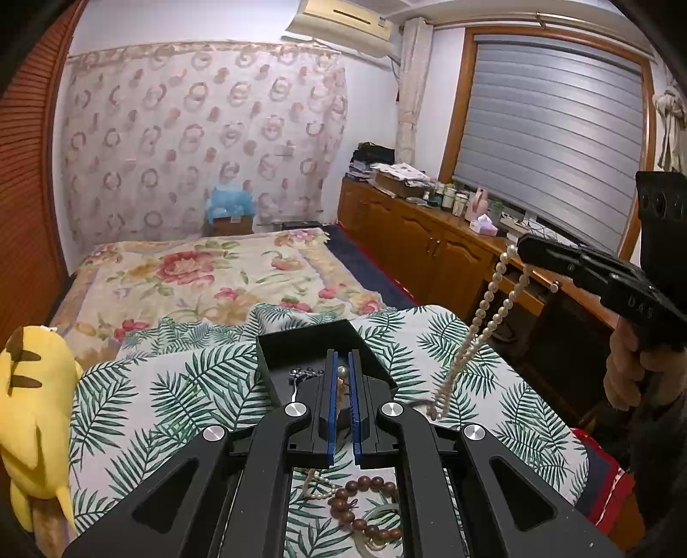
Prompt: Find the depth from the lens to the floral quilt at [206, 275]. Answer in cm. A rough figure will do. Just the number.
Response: 98

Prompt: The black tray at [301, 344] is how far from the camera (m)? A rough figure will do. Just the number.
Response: 0.34

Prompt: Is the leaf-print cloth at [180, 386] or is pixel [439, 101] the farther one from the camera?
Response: pixel [439, 101]

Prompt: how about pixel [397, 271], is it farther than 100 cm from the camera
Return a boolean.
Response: true

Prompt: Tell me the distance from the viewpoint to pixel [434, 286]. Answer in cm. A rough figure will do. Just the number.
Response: 158

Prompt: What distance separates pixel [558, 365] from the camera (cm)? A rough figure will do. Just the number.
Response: 70

